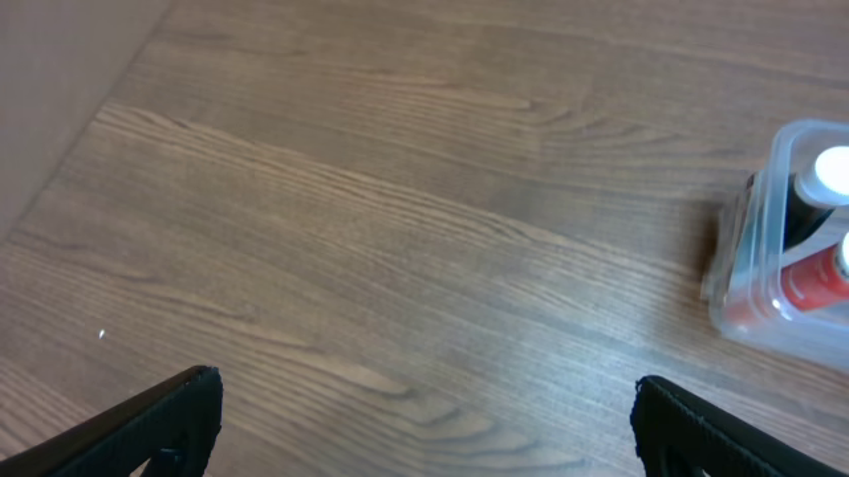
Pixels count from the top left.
**gap between jaw tips and the white cap at 820,184 in millimeters?**
About 266 mm.

